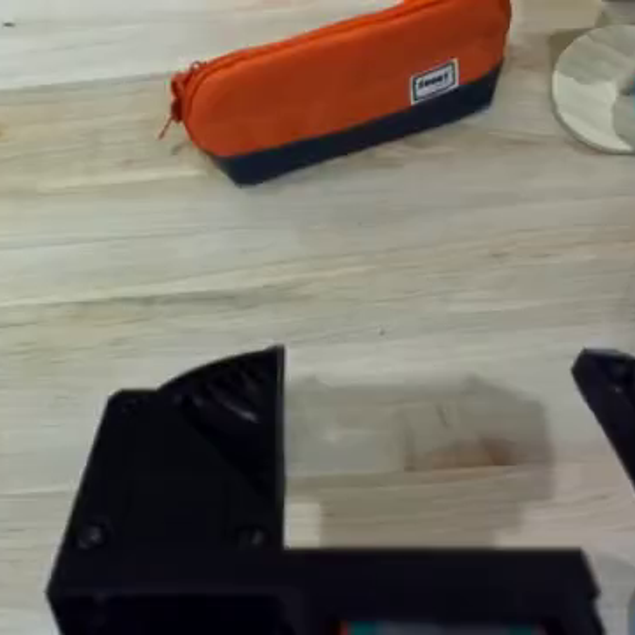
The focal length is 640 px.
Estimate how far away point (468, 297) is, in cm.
45.9
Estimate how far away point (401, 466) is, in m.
0.44
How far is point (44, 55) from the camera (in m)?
0.55
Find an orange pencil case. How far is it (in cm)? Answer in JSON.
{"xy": [300, 99], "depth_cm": 43.5}
